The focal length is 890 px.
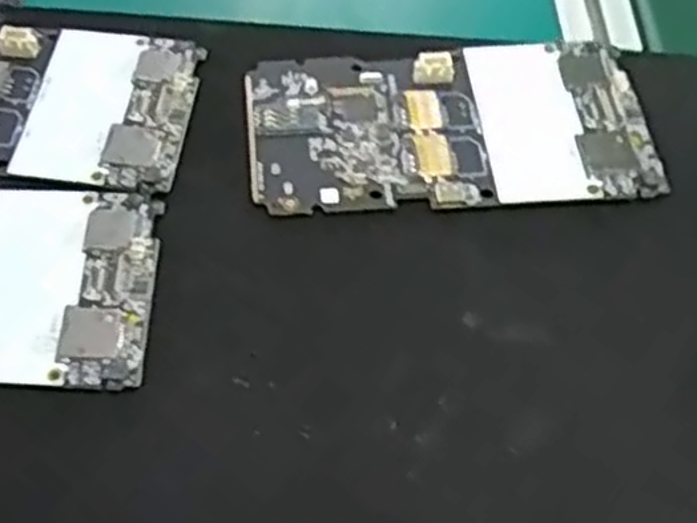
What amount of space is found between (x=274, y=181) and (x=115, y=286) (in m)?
0.06

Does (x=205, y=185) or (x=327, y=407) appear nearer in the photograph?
(x=327, y=407)

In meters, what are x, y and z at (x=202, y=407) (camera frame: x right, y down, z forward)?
(-0.041, 0.042, 0.251)

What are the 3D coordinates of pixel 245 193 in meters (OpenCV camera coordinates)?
(-0.033, -0.022, 0.286)

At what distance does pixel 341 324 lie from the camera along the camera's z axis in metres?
0.27

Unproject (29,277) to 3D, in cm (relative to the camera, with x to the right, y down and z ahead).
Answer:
(-9.6, 0.5, 26.1)

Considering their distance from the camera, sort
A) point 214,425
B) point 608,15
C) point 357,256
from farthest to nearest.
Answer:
point 608,15 > point 357,256 > point 214,425

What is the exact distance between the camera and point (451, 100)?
0.31m

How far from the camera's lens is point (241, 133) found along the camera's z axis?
29.8cm

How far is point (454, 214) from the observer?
0.29 m

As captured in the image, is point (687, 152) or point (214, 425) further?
point (687, 152)

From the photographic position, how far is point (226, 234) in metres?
0.28

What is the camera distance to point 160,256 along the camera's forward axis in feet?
0.89

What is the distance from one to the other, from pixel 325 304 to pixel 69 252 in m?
0.08

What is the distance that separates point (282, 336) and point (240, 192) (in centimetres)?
5.3

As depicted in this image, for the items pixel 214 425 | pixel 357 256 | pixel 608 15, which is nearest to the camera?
pixel 214 425

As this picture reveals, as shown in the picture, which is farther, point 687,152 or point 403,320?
point 687,152

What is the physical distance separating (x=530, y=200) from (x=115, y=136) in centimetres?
13.7

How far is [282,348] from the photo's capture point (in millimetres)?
261

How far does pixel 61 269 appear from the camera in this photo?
0.26 metres

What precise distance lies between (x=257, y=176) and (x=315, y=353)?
65mm

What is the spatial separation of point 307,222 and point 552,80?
0.10m

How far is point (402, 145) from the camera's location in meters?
0.30
